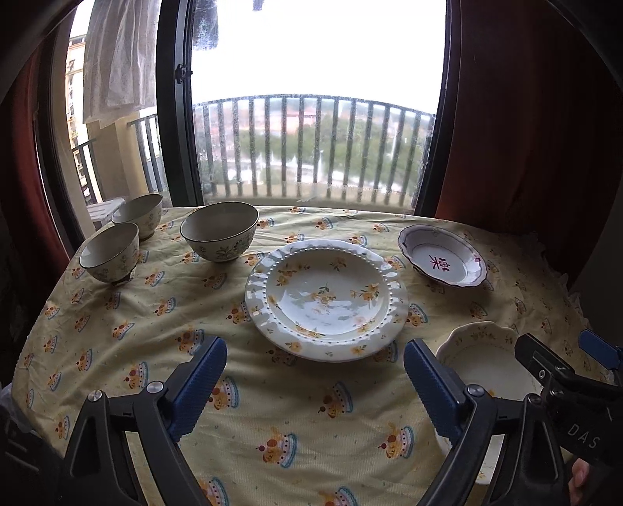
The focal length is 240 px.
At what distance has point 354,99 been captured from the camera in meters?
0.523

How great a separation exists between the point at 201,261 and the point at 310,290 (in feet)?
0.645

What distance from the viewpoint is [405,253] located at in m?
0.370

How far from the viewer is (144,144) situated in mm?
1760

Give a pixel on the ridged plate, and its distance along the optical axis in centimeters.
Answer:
[326,298], 32.5 centimeters

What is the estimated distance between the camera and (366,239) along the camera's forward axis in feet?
1.473

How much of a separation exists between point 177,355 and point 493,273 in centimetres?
56.4

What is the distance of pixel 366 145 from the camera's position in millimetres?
610

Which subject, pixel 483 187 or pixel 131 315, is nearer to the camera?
pixel 131 315

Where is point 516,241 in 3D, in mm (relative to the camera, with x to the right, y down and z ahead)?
(571, -87, 491)

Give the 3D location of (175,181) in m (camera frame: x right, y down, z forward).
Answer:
(-0.427, -0.277, 0.609)

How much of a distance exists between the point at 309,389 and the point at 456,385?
0.190m

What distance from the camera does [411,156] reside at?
0.616 metres

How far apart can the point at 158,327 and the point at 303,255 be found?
0.233 m

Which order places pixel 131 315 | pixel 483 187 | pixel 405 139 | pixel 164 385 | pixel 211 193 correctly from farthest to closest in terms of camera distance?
pixel 211 193 → pixel 405 139 → pixel 483 187 → pixel 131 315 → pixel 164 385

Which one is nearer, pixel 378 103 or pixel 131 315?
pixel 131 315

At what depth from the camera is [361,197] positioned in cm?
72.1

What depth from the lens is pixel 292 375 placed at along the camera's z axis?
9.55 inches
